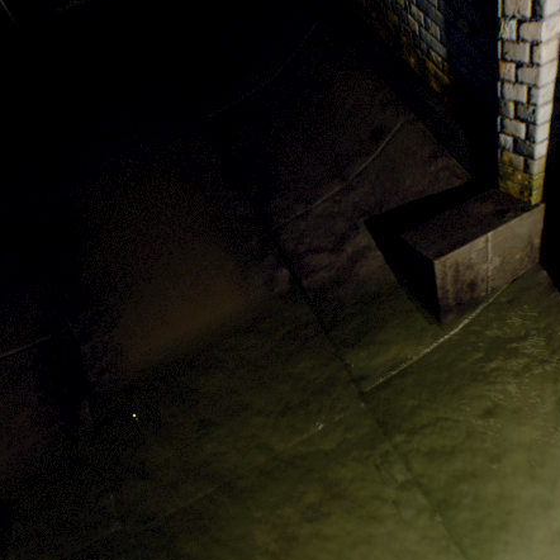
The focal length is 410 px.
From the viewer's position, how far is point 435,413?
89.6 inches

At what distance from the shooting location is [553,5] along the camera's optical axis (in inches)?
63.5

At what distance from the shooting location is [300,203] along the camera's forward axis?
323 cm

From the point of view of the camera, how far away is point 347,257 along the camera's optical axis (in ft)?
9.70

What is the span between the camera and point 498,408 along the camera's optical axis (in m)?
2.14

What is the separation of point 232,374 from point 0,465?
153 cm

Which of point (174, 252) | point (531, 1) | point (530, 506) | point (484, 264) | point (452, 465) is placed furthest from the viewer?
point (174, 252)

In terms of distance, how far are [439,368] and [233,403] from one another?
1.36m

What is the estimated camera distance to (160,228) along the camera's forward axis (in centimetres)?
347

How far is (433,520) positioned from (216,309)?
1.93m

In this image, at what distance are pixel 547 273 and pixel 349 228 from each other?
1.33 m

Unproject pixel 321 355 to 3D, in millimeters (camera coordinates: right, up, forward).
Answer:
(291, -527, 2809)

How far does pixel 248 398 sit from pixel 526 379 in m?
1.69

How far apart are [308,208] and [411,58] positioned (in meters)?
1.32

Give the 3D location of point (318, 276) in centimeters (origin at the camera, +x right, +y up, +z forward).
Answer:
(29, 2, 294)

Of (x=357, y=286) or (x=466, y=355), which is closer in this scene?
(x=466, y=355)

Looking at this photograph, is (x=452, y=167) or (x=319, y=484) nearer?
(x=319, y=484)

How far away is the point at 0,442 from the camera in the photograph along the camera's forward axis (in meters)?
2.71

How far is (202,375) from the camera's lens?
9.42ft

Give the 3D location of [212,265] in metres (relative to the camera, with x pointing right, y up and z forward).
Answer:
(-0.53, 0.11, 3.25)

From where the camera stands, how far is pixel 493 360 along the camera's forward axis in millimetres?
2317

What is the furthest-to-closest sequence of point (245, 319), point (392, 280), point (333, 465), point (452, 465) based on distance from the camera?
point (245, 319) > point (392, 280) > point (333, 465) > point (452, 465)

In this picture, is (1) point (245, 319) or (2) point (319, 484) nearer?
(2) point (319, 484)
